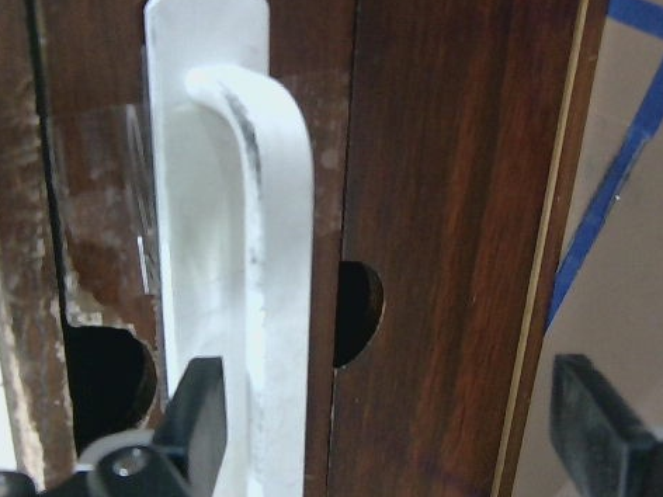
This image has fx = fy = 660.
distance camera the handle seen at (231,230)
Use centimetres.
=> 16.2 cm
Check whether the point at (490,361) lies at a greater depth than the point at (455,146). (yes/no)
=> yes
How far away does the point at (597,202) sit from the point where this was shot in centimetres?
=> 24.9 cm
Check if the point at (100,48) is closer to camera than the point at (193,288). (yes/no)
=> yes
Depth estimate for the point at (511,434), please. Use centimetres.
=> 29.6 cm
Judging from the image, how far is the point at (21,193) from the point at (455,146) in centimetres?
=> 13.0 cm
